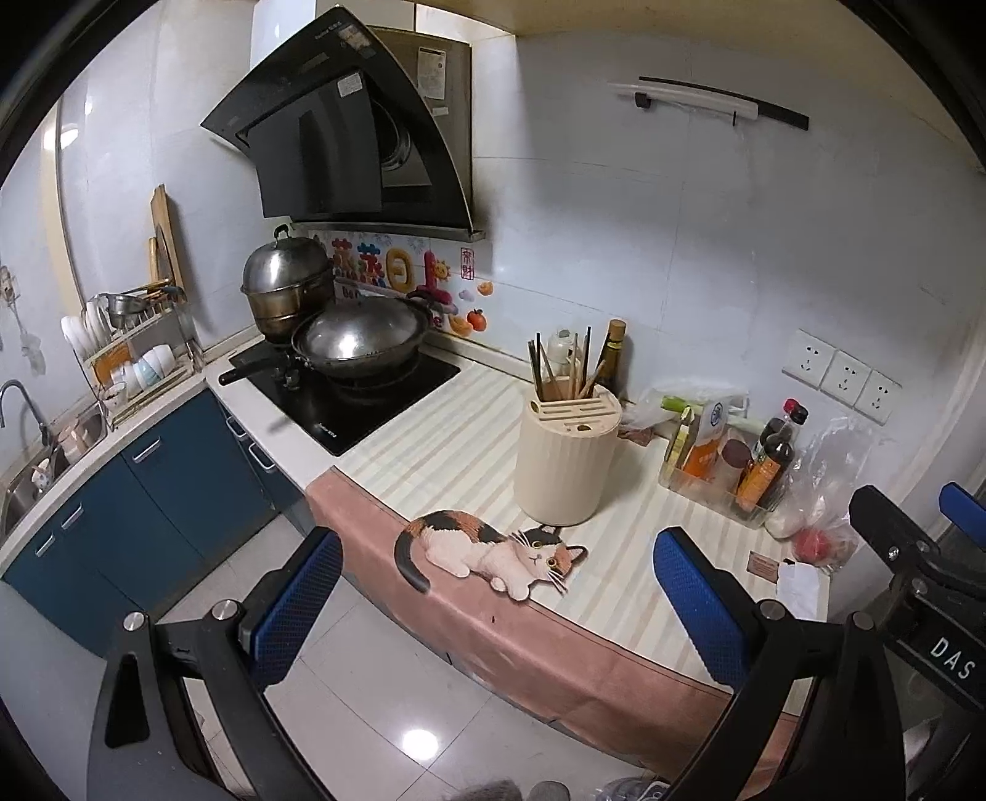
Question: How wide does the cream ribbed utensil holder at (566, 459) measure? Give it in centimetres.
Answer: I'd say 13.8 centimetres.

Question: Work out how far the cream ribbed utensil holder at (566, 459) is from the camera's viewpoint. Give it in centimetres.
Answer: About 50.3 centimetres.

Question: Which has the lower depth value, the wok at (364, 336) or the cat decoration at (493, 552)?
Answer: The cat decoration, by the look of it.

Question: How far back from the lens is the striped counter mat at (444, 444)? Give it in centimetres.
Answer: I'd estimate 74.6 centimetres.

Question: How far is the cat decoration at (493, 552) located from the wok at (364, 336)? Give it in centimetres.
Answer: I get 52.5 centimetres.

